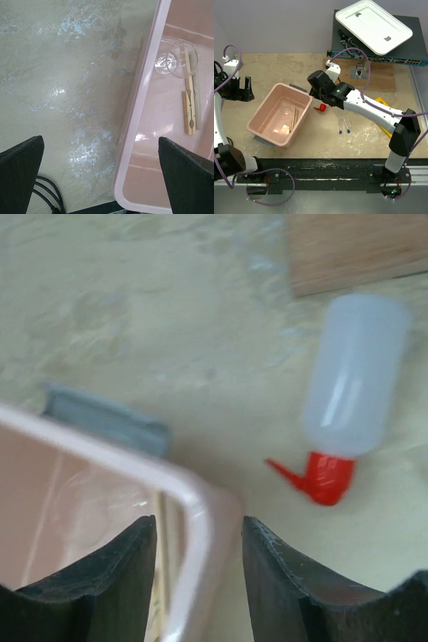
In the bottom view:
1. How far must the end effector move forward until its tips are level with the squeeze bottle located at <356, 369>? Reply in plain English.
Looking down the gripper's axis, the fingertips are behind the squeeze bottle located at <356, 369> by 14.3 cm.
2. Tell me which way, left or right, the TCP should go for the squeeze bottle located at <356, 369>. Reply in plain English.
Relative to my fingers, the squeeze bottle located at <356, 369> is on my right.
